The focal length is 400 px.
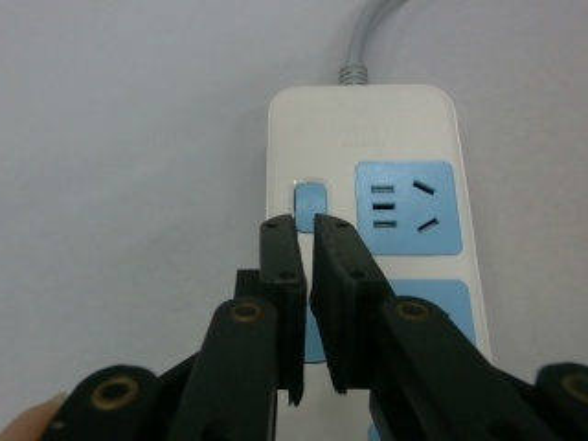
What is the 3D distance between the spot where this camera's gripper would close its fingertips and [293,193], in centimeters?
3.6

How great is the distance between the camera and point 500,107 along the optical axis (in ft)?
0.63

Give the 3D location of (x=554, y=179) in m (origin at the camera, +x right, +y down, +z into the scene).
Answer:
(0.114, -0.018, 0.180)

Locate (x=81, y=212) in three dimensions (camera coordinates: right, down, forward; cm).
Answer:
(-9.5, -0.4, 17.2)

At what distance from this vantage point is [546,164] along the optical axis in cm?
18.2

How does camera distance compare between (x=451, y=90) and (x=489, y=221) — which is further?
(x=451, y=90)

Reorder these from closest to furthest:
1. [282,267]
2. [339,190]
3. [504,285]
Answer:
[282,267] < [339,190] < [504,285]

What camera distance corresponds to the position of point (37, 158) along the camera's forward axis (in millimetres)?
180

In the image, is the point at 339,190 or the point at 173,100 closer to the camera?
the point at 339,190

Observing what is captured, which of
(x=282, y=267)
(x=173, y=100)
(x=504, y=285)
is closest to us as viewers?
(x=282, y=267)

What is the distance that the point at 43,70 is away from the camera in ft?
0.64

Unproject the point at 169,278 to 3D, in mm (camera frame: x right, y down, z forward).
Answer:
(-52, 24, 163)

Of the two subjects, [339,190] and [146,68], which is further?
[146,68]

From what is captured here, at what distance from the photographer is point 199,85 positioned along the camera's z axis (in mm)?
194

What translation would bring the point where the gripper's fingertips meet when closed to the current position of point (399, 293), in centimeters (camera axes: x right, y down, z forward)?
(3.2, 1.7, 2.1)

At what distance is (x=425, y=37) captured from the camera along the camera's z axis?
0.20 m

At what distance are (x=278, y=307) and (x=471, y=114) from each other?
157 mm

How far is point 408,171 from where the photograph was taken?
0.483ft

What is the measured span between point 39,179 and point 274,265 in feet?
0.50

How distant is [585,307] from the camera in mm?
163

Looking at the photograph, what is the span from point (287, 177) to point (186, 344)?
7.7cm

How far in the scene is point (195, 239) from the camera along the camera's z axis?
0.17m

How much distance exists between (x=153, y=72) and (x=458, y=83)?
15.0cm

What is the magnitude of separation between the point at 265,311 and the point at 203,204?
0.11 m

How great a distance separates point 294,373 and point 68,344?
0.398 ft

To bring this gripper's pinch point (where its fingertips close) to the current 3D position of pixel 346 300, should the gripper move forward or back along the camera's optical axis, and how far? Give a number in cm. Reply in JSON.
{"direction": "back", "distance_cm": 3.8}

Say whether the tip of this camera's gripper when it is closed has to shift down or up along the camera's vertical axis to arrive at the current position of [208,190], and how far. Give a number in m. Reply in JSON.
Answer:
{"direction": "up", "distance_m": 0.021}
